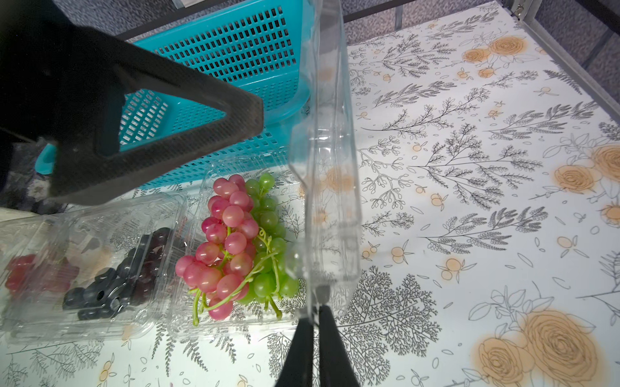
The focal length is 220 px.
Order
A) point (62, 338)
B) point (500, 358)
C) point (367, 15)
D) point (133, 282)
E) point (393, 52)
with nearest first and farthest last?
point (500, 358) → point (133, 282) → point (62, 338) → point (393, 52) → point (367, 15)

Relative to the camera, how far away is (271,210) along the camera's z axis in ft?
0.845

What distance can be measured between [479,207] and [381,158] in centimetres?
11.0

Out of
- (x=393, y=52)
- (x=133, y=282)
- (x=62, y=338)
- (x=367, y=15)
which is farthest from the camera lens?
(x=367, y=15)

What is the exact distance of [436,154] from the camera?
0.251 meters

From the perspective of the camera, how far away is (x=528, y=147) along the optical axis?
8.97 inches

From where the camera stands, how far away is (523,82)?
0.874 feet

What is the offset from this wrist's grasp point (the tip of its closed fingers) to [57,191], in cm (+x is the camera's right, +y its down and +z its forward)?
(-9.7, -5.2, -1.3)

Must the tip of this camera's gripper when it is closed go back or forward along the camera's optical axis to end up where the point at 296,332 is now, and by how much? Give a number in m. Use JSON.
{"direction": "back", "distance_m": 0.017}

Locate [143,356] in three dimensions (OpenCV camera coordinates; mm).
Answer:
(-180, 159, 230)

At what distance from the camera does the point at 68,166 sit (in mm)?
84

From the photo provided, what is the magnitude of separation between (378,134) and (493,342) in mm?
221

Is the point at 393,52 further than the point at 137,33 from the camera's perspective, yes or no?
No

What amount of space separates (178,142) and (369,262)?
0.187 m

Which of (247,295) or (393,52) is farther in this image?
(393,52)

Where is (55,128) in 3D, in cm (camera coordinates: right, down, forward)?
(-10.1, -2.5, 8.6)

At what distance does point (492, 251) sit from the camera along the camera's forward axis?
0.634ft

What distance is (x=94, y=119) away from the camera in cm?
8.8

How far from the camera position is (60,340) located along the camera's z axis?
0.865 ft

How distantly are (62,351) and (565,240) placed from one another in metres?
0.533

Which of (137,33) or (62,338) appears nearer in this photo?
(62,338)

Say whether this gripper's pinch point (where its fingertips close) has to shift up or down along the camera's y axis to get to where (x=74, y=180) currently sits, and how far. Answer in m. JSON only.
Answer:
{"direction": "up", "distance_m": 0.056}

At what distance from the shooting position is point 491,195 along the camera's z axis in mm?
215

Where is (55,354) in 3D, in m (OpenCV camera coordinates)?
(-0.305, 0.176, 0.257)

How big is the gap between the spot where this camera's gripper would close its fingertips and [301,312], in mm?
128

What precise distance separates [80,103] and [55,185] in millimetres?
33

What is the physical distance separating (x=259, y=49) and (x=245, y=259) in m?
0.349
